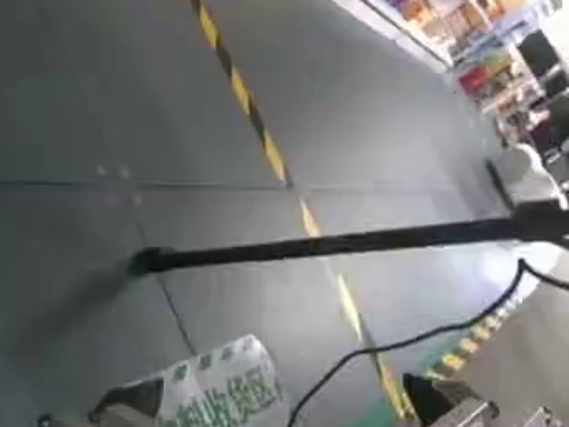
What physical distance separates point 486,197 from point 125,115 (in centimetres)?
266.9

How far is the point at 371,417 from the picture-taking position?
1023 mm

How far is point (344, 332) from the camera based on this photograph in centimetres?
111.5

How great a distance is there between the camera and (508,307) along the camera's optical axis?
7.403 ft

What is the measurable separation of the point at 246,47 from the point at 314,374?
0.92m

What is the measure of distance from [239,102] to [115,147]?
0.49 metres

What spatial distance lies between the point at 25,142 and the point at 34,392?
338mm

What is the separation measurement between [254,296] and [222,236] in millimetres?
118

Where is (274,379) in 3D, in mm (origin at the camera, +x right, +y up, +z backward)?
(-16, -263, -860)

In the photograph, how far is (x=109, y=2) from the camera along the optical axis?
107.9cm

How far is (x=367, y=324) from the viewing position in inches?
47.78

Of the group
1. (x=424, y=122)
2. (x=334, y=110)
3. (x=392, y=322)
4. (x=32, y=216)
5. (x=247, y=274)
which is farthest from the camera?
(x=424, y=122)

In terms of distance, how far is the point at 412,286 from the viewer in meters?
1.55

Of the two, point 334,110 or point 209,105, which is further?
point 334,110

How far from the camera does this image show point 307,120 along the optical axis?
5.200 ft

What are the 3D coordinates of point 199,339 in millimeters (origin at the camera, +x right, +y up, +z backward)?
(-122, -181, -779)

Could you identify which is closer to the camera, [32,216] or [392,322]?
[32,216]

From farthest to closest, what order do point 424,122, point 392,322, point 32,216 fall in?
point 424,122
point 392,322
point 32,216

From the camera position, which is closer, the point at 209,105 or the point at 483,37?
the point at 209,105

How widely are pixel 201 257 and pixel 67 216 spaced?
186mm

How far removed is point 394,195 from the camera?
73.22 inches

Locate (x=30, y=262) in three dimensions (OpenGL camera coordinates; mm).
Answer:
(-295, -57, -627)

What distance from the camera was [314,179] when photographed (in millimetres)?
1411
